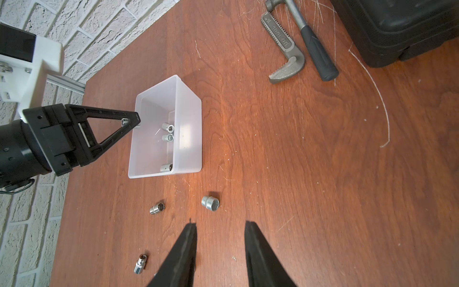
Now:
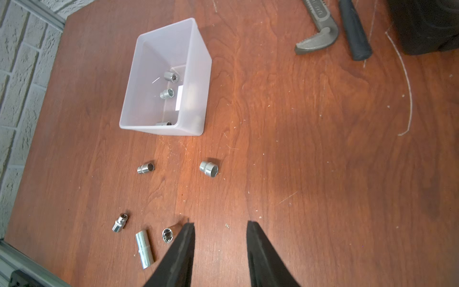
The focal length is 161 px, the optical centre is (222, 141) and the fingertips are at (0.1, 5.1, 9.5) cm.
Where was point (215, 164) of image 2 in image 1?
[215, 198]
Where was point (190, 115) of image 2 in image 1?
[185, 156]
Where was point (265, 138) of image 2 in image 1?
[256, 166]
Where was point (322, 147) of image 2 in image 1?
[309, 168]
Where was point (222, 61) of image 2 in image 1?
[210, 100]
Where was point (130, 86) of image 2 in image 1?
[134, 139]
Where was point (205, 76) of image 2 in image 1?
[197, 117]
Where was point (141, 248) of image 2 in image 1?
out of view
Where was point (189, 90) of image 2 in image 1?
[181, 136]
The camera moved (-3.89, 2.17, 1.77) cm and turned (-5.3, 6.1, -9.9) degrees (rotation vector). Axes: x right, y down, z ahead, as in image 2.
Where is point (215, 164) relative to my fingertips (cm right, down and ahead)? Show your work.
Match in image 1: (215, 198)
Lens distortion: small
Corrected for the turn = (215, 198) rotated by (5.3, -6.1, 9.9) degrees = (190, 179)
Shift in x = 190 − 215 = -25 px
Pixels from centre = 190 − 222 = -32 px
Depth = (focal length × move right − pixels from centre × move ahead) ÷ shift = (161 × (-3.89) − (-32) × 1.77) ÷ (-25) = (-626.29 − (-56.64)) ÷ (-25) = -569.65 ÷ (-25) = 22.8 cm
Right of the camera ≈ -1.0 cm
Down from the camera ≈ 3.1 cm
Offset = (right, down, depth) − fingertips = (-1.0, 3.1, 22.8) − (0.1, 5.1, 9.5) = (-1.1, -2.0, 13.3) cm
Between the fingers? no
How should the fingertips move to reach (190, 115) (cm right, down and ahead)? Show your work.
Match in image 1: (185, 156)
Lens distortion: small
Corrected for the turn = (185, 156) rotated by (5.3, -6.1, 9.9) degrees = (166, 133)
Shift in x = 166 − 190 = -24 px
Pixels from centre = 166 − 222 = -56 px
Depth = (focal length × move right − pixels from centre × move ahead) ÷ shift = (161 × (-3.89) − (-56) × 1.77) ÷ (-24) = (-626.29 − (-99.12)) ÷ (-24) = -527.17 ÷ (-24) = 22.0 cm
Right of the camera ≈ -4.3 cm
Down from the camera ≈ -3.3 cm
Offset = (right, down, depth) − fingertips = (-4.3, -3.3, 22.0) − (0.1, 5.1, 9.5) = (-4.4, -8.4, 12.5) cm
Between the fingers? no
